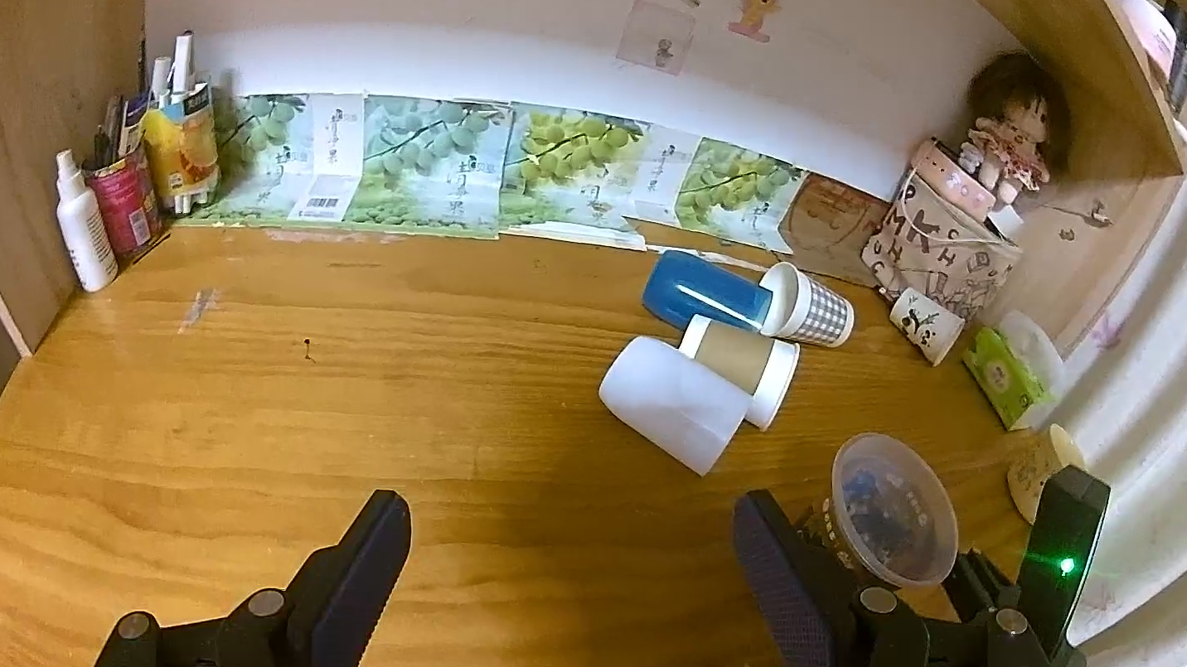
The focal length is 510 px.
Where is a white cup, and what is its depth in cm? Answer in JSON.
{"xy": [687, 409], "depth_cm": 30.2}
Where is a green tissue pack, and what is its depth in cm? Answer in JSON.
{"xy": [990, 357], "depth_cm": 48.3}
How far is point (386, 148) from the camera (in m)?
0.48
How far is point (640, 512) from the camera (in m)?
0.30
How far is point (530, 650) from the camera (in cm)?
23.0
